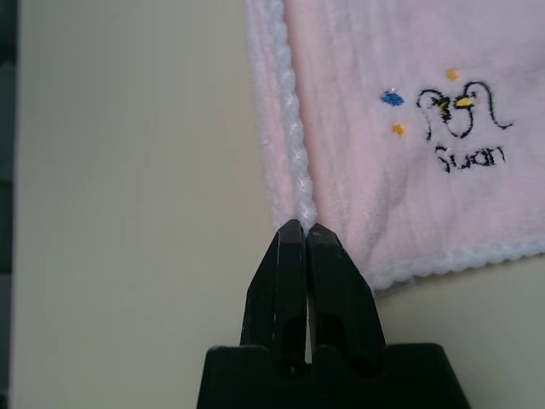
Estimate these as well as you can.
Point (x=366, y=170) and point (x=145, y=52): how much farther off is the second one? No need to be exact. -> ~40 mm
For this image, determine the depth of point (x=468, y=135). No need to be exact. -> ~151 mm
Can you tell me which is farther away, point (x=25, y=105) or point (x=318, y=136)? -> point (x=25, y=105)
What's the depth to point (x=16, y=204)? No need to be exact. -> ~169 mm
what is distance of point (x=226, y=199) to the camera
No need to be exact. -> ~169 mm
